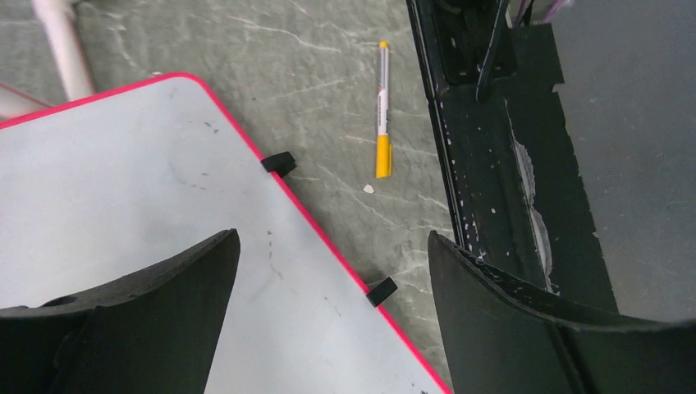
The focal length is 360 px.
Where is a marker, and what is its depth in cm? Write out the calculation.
Position in the image: (382, 163)
Opposite edges: (383, 177), (386, 42)
Size in the image = √((386 − 383)² + (177 − 42)²) = 135 px
True size ≈ 14.0 cm
Distance = focal length × true size / size in the image = 360 × 14.0 / 135 = 37.3 cm
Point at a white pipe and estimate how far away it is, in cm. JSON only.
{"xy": [59, 22], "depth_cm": 37.6}
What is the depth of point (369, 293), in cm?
30.0
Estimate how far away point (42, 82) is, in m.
0.393
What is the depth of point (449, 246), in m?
0.125
